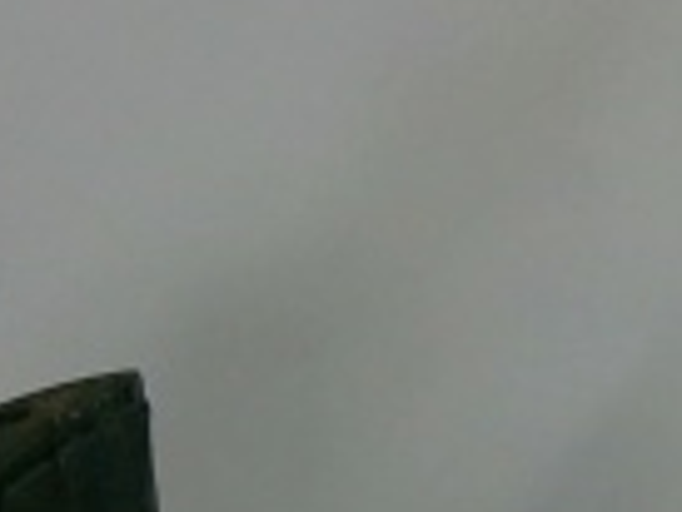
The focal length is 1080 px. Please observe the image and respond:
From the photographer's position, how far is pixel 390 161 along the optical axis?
281 mm

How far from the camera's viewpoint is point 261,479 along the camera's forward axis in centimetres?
23.7

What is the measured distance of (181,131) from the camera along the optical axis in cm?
28.7

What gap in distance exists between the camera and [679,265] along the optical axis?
0.855 ft

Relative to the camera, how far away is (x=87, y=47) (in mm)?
302

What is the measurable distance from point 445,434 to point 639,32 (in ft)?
0.442

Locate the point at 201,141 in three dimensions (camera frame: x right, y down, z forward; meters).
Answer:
(-0.032, -0.027, 0.285)

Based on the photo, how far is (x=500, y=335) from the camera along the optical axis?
0.253 m

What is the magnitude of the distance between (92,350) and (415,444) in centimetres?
7.4

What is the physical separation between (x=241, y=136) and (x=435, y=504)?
4.25 inches

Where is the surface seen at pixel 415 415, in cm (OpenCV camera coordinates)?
(1.7, 3.6, 24.3)

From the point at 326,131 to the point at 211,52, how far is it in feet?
0.125

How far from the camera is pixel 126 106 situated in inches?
11.49

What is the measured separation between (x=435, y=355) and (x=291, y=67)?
0.091 m

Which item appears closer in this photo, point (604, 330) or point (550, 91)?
point (604, 330)

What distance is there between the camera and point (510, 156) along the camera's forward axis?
280 millimetres

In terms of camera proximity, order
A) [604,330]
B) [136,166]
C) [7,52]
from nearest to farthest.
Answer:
1. [604,330]
2. [136,166]
3. [7,52]

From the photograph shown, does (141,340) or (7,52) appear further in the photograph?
(7,52)

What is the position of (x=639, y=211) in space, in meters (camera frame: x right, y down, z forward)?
(0.076, -0.012, 0.270)

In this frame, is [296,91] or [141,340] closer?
[141,340]

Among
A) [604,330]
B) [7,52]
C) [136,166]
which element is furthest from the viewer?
[7,52]

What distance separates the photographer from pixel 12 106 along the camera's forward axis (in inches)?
11.51

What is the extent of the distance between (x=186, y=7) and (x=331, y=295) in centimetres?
9.6
